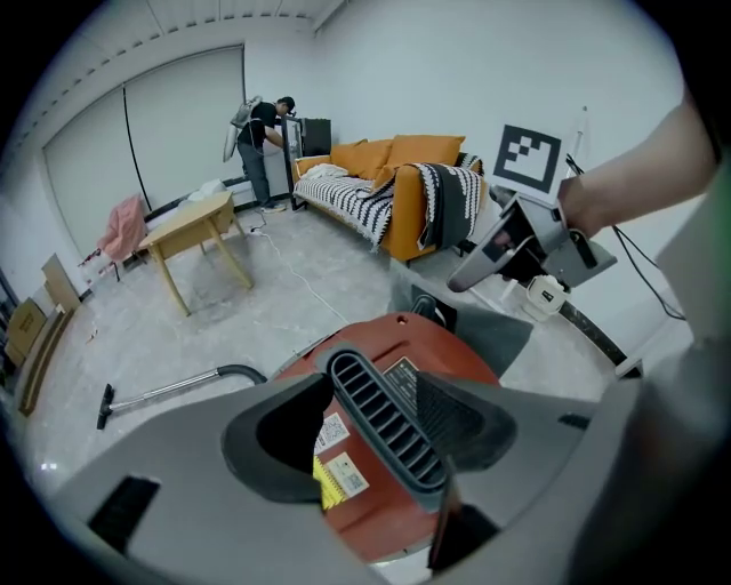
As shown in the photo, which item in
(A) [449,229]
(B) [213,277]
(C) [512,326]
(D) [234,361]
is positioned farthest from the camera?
(B) [213,277]

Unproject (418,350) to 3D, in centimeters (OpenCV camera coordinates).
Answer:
(4.8, 5.5, 15.5)

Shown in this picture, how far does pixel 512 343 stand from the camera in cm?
18.4

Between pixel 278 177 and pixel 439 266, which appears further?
pixel 278 177

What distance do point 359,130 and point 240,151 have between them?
1.37 metres

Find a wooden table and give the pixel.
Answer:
(200, 230)

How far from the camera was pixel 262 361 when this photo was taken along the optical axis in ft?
1.87

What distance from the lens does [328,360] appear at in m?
0.10

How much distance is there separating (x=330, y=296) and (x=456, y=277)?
696 millimetres

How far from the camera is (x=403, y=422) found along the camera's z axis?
0.08m

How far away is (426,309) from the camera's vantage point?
0.21 m

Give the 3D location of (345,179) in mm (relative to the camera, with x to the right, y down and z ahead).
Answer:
(-179, -890, 1228)

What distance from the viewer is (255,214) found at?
191.9cm

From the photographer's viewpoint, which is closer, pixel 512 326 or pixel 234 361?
pixel 512 326

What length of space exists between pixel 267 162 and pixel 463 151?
2.57m

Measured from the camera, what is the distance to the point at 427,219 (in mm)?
639

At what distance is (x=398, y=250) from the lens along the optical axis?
29.37 inches

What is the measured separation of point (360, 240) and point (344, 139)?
1.63 metres
